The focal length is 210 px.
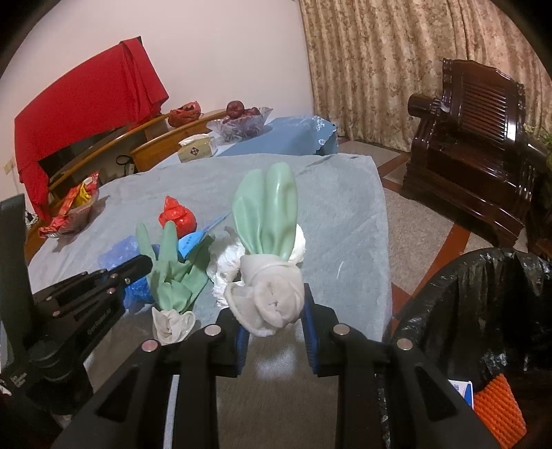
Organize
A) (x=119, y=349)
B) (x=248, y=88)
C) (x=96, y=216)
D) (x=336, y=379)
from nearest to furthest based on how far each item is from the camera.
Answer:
(x=336, y=379), (x=119, y=349), (x=96, y=216), (x=248, y=88)

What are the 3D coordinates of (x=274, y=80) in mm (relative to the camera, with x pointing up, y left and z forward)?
(1580, 16, 1750)

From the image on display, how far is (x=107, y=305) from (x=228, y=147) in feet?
2.249

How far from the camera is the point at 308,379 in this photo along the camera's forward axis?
5.25 inches

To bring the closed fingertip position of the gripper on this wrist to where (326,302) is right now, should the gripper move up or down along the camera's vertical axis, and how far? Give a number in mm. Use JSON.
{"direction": "down", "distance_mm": 23}

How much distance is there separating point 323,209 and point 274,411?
0.252 metres

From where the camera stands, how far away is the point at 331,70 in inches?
67.30

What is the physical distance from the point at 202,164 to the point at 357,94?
6.396 ft

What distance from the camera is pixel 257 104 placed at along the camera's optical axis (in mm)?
1783

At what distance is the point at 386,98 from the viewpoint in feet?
4.892

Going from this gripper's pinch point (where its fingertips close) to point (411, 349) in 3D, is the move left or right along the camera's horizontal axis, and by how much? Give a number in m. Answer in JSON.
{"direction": "right", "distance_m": 0.049}

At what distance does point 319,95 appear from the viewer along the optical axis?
6.683 feet

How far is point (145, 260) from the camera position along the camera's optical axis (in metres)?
0.170

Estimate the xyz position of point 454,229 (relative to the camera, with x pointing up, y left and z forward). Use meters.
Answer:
(0.032, -0.941, 0.831)

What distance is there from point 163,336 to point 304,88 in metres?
2.605

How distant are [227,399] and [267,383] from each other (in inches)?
1.45

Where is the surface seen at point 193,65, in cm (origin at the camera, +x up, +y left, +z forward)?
(139.4, 68.1, 122.3)

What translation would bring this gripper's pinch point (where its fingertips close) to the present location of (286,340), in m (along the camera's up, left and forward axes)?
(-0.052, -0.007, 0.035)

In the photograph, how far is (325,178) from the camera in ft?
1.188

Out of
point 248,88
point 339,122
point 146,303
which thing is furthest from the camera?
point 339,122

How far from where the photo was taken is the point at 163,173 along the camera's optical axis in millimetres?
589

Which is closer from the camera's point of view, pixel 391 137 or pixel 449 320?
pixel 449 320

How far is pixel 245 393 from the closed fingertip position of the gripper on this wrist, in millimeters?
91

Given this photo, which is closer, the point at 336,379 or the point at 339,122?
the point at 336,379

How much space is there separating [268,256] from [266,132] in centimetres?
75.6

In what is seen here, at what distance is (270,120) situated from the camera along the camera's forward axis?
3.159ft

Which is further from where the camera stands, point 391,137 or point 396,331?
point 391,137
